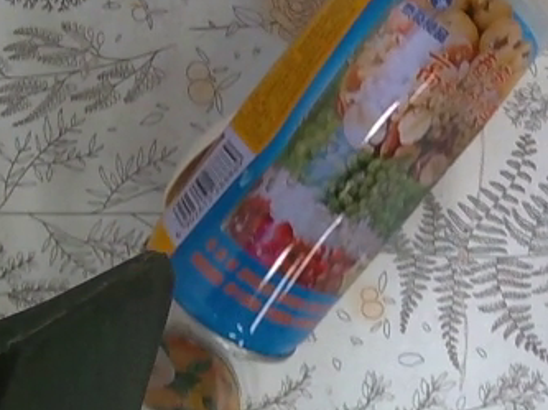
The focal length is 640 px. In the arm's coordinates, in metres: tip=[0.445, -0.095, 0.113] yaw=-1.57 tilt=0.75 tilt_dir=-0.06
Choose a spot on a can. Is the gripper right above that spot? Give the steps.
Can: pixel (354, 139)
Going straight down, the gripper lands at: (348, 232)
Gap right in the image ≈ 0.002 m
Gap up in the image ≈ 0.028 m
Image right, in the arm's axes = (cos(yaw), sin(yaw)) = (cos(-1.57), sin(-1.57)) = (0.001, -1.000)
Image up, in the arm's axes = (-sin(yaw), cos(yaw)) = (1.000, 0.001)
Move = gap right × image right + gap up × image up = 0.002 × (0.001, -1.000) + 0.028 × (1.000, 0.001) = (0.028, -0.002) m
New position = tip + move = (0.445, -0.095) + (0.028, -0.002) = (0.473, -0.097) m
Distance to move = √(0.028² + (-0.002)²) = 0.028 m
Lined up (within 0.02 m)? 0.028 ≥ 0.02, so no
